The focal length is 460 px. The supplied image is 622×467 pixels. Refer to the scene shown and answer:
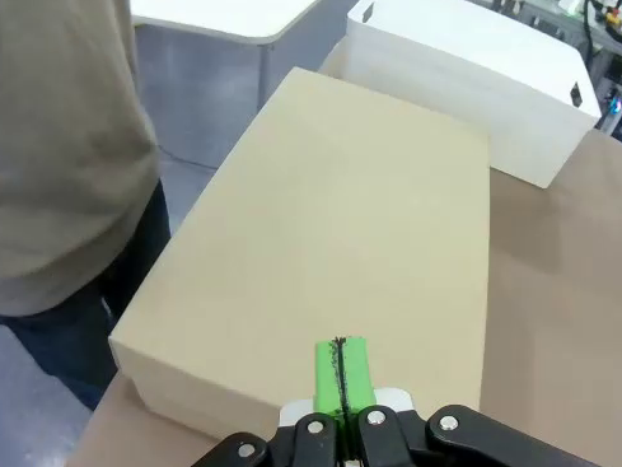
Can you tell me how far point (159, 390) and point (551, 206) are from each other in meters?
0.537

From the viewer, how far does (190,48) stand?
7.824 feet

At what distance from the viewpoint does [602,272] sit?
19.90 inches

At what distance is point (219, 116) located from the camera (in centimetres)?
200.4

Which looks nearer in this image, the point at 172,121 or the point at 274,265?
the point at 274,265

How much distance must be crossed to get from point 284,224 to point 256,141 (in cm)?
8.9

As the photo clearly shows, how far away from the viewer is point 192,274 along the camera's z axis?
0.270m

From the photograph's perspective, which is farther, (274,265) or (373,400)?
(274,265)

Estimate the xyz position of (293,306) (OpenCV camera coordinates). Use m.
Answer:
(-0.011, 0.043, 0.268)

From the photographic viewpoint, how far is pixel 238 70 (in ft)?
7.508

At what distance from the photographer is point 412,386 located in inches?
9.71

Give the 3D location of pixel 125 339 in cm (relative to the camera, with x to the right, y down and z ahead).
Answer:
(-10.3, 5.8, 23.5)

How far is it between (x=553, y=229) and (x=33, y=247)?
1.946 ft

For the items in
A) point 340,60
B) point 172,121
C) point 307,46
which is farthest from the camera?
point 307,46

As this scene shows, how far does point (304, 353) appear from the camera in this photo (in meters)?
0.250

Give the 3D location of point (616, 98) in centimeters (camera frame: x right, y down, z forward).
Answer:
(159.3, -71.4, 196.8)

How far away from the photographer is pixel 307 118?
39.3 cm

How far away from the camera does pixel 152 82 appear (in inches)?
83.21

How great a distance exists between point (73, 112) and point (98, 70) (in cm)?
4.1

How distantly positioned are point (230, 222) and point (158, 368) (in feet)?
0.355

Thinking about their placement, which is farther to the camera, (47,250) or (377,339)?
(47,250)

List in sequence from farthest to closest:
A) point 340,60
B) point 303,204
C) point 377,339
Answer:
point 340,60, point 303,204, point 377,339

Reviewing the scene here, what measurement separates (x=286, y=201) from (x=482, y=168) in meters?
0.190
